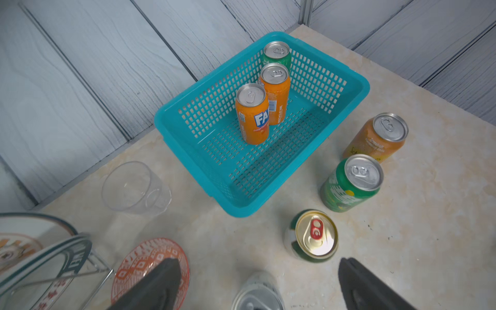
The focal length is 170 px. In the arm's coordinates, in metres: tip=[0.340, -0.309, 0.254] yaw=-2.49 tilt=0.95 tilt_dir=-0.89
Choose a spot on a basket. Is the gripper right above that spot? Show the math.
Basket: at (235, 211)
Where the gripper would land: (259, 261)
Error right in the image ≈ -0.031 m
Error up in the image ≈ 0.058 m
Image right, in the arm's axes = (cos(yaw), sin(yaw)) = (cos(-2.49), sin(-2.49)) = (-0.795, -0.606)
Image up, in the arm's axes = (-sin(yaw), cos(yaw)) = (0.606, -0.795)
Move = error right × image right + error up × image up = -0.031 × (-0.795, -0.606) + 0.058 × (0.606, -0.795) = (0.060, -0.027) m
Goal = tip + move = (0.340, -0.309) + (0.060, -0.027) = (0.400, -0.336) m
Distance to move = √(0.060² + (-0.027)²) = 0.066 m
Lined up (within 0.02 m)? 0.066 ≥ 0.02, so no
